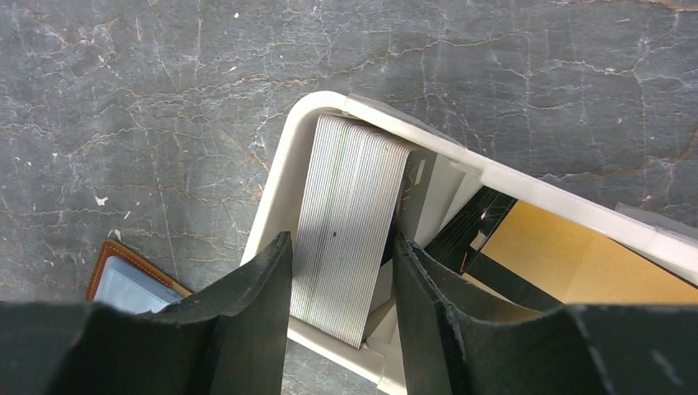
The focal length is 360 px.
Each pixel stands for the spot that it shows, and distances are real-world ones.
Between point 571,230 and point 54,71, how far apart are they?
1.029 ft

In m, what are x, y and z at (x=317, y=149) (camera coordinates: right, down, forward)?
(-0.011, -0.018, 0.131)

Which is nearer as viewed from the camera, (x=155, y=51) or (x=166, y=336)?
(x=166, y=336)

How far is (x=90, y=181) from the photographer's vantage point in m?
0.239

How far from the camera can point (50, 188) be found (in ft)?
0.818

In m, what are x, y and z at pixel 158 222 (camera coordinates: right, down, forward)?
(-0.123, 0.015, 0.230)

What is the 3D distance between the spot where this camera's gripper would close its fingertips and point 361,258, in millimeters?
18

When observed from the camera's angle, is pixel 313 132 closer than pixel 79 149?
Yes

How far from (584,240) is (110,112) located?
27.3 centimetres

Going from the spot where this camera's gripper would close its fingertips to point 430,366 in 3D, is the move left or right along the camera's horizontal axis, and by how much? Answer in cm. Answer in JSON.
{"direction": "right", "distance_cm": 2.1}

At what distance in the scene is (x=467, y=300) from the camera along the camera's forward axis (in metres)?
0.078

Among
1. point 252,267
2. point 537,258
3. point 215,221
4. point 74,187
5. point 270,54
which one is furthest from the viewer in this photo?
point 74,187

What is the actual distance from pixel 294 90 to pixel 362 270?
106 mm

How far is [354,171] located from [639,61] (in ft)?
0.431

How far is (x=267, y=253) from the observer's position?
4.58 inches

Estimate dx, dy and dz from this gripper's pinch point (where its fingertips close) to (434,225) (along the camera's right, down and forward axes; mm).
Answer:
(42, -5, 16)

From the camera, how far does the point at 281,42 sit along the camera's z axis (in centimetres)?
18.6

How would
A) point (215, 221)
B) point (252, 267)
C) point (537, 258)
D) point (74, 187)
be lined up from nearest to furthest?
1. point (252, 267)
2. point (537, 258)
3. point (215, 221)
4. point (74, 187)

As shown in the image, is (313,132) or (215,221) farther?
(215,221)

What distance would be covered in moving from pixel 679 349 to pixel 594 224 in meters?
0.095

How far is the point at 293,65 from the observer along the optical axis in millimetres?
187

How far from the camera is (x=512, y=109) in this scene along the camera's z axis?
164 millimetres

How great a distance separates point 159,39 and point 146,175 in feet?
0.270

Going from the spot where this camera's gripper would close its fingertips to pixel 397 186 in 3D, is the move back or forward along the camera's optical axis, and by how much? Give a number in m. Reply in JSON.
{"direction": "back", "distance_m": 0.027}

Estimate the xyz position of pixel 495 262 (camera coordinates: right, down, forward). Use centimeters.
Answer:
(7.0, 3.0, 16.6)

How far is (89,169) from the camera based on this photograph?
23.7 centimetres

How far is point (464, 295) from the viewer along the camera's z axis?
3.25 inches
